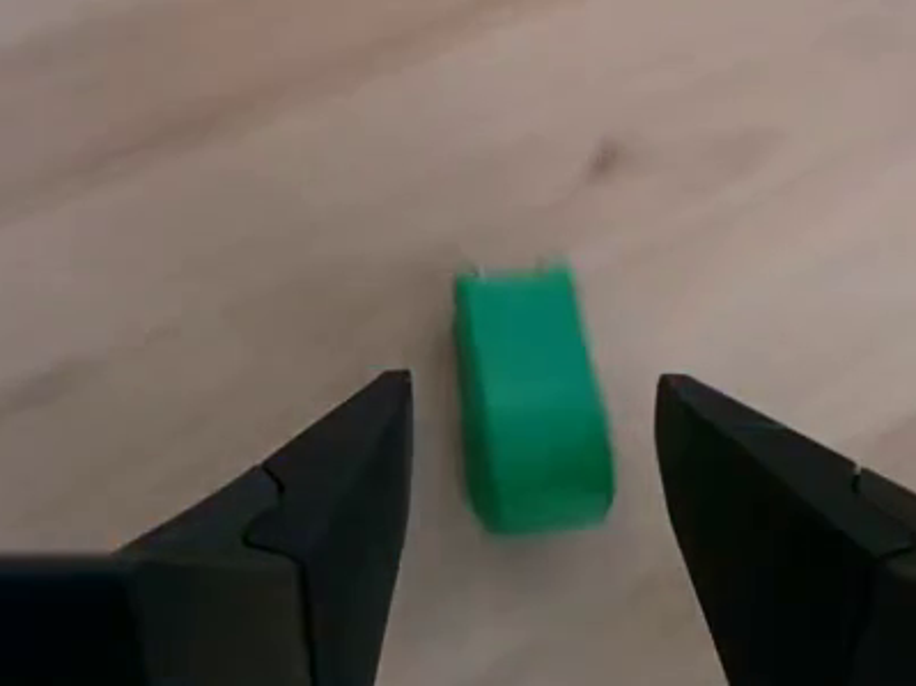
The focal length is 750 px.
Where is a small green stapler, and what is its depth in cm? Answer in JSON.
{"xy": [529, 398], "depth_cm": 10.3}
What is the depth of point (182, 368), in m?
0.112
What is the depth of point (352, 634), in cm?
7.4
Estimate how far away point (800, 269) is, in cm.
13.2
